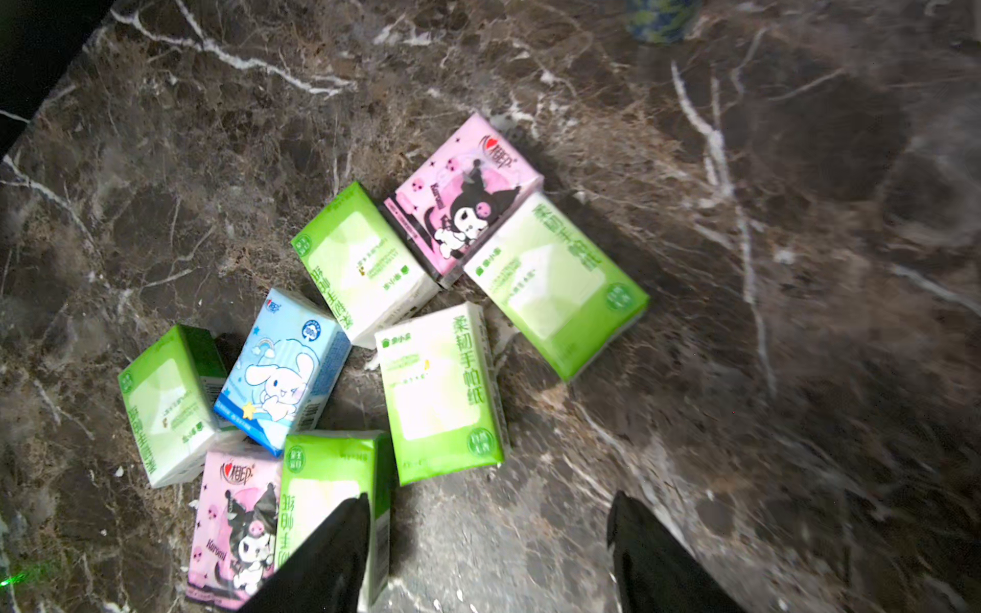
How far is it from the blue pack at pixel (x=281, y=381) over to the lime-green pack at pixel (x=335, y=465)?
53 mm
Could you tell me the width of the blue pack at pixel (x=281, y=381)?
53 mm
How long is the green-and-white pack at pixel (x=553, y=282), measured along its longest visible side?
71 mm
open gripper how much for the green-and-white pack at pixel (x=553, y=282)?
49 mm
